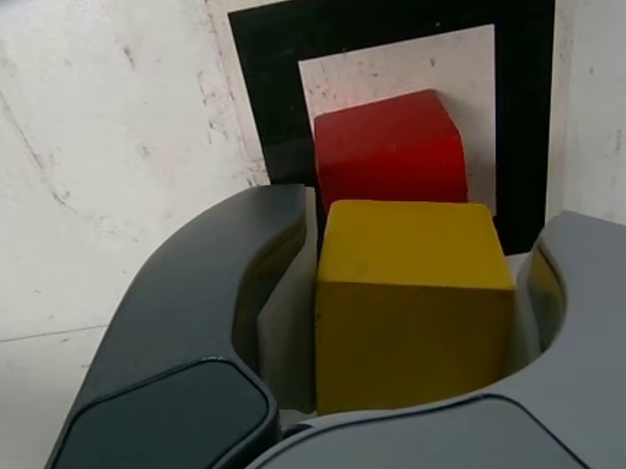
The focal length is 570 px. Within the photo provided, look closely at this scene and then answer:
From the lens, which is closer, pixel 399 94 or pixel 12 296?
pixel 399 94

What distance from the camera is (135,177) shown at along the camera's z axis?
0.203 metres

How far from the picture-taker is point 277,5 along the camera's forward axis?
6.87 inches

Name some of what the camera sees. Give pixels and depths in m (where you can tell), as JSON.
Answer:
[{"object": "yellow cube", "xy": [413, 303]}, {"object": "red cube", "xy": [390, 149], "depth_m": 0.154}]

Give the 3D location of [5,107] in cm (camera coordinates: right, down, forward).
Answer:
(-10.3, -4.2, 18.7)

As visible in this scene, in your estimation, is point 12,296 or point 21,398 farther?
point 21,398

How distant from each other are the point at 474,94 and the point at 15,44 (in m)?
0.148

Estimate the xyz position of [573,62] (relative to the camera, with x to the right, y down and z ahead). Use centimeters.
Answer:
(8.4, -5.6, 18.8)

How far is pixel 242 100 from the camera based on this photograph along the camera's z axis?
0.190 metres

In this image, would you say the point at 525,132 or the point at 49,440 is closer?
the point at 525,132

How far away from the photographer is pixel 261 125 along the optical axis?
0.195 metres

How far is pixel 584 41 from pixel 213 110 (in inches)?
4.78

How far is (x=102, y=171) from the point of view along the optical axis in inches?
7.90

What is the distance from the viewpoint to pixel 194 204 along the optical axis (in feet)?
0.688

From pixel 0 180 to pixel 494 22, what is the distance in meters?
0.176

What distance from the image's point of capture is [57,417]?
268 millimetres

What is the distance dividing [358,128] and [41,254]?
135 millimetres

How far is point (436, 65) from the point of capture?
186 millimetres
